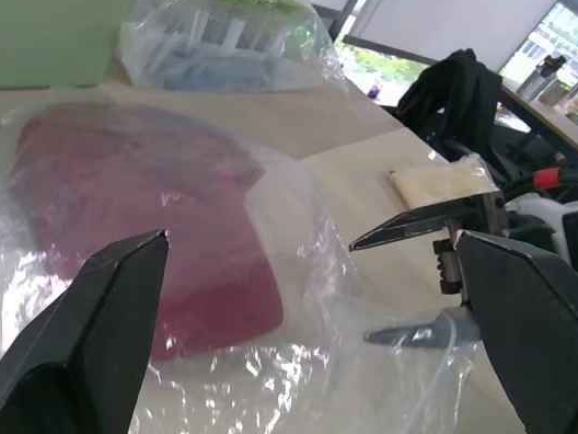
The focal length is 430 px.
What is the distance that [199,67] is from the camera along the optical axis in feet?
1.429

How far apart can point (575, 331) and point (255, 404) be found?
0.202 m

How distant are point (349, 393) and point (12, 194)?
236mm

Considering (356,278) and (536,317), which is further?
(356,278)

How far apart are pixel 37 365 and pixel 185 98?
1.312 ft

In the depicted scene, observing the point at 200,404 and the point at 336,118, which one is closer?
the point at 200,404

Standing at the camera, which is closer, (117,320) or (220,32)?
(117,320)

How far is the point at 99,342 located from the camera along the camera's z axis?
64 mm

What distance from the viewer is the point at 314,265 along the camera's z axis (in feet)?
1.117

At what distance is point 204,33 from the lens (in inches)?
16.29

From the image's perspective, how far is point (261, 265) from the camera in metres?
0.285

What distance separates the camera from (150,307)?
0.287 ft

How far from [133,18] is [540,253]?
0.372 meters

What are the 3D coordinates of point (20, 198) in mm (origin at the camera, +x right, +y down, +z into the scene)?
(-152, -10, 238)

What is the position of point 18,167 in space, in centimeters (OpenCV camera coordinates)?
(-16.2, -3.0, 25.1)

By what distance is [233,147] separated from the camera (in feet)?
1.295

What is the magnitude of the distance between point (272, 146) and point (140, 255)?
1.208 feet

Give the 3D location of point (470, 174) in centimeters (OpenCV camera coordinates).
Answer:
(23.1, -5.4, 55.5)

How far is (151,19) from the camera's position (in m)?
0.369

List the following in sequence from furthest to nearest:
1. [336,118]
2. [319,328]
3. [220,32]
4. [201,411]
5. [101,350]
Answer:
[336,118], [220,32], [319,328], [201,411], [101,350]

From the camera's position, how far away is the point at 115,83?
37.2 centimetres

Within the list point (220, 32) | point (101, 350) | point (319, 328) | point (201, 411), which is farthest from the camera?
point (220, 32)

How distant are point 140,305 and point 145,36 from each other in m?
0.355
